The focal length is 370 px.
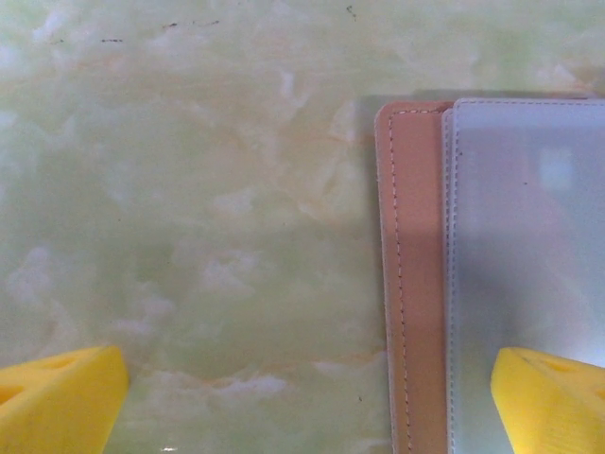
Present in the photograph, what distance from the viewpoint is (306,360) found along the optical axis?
0.098 meters

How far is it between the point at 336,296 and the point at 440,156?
0.046 meters

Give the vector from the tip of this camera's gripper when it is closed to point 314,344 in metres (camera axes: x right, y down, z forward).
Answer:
(0.002, 0.001, 0.003)

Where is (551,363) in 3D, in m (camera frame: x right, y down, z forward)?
(0.055, 0.030, 0.081)

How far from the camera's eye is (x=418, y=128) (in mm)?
99

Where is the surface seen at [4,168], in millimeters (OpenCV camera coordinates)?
(-79, -15, 97)

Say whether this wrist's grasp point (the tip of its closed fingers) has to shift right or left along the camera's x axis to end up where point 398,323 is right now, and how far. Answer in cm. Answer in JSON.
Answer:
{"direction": "right", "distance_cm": 2.4}

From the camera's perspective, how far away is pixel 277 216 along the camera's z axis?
0.100 meters

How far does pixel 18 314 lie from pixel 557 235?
142 mm

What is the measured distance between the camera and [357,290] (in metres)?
0.100

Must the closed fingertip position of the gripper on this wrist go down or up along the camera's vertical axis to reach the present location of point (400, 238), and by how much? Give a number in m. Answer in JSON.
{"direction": "up", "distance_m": 0.027}

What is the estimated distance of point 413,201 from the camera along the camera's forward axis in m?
0.098

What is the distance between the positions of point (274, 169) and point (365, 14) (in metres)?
0.053

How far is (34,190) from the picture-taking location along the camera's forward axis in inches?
3.82

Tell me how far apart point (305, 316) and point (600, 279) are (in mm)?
79

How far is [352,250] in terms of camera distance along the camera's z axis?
0.331 ft

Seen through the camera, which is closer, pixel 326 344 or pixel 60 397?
pixel 60 397

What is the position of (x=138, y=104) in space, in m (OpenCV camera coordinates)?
(-0.045, -0.033, 0.101)

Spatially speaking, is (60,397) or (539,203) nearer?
(60,397)

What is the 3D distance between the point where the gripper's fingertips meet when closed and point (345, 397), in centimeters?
1.9

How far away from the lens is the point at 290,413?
97mm

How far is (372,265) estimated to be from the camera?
0.331ft

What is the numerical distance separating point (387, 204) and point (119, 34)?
0.087m

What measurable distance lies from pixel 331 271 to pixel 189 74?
0.219 feet
